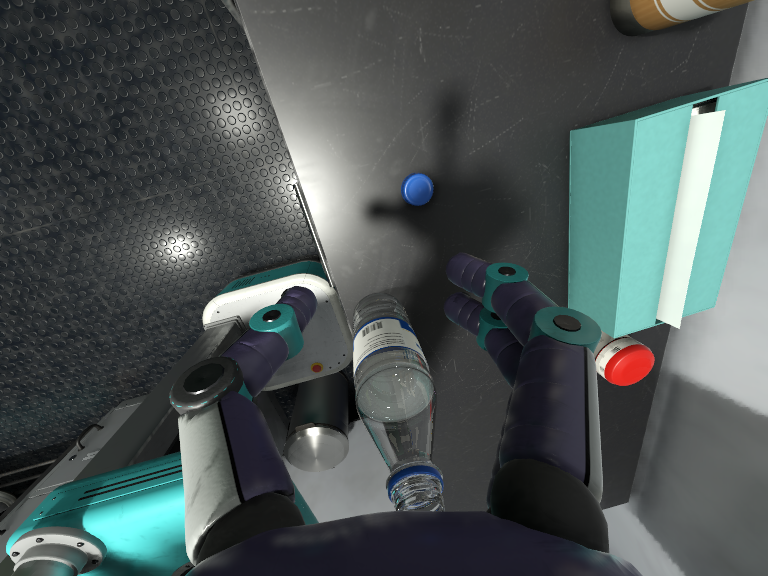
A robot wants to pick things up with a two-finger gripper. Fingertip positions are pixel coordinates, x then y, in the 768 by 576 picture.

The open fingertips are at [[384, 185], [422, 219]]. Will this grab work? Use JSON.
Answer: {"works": false, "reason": "slips"}

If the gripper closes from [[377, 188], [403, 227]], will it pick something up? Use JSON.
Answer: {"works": false, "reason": "misses"}

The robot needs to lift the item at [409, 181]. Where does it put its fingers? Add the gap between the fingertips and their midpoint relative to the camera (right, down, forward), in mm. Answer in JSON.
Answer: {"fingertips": [[408, 214], [423, 162]], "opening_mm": 52, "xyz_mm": [32, -101, 278]}

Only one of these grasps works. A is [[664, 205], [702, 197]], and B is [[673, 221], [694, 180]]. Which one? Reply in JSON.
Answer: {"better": "A", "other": "too_narrow"}

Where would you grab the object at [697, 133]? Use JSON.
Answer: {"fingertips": [[651, 242], [703, 224]]}

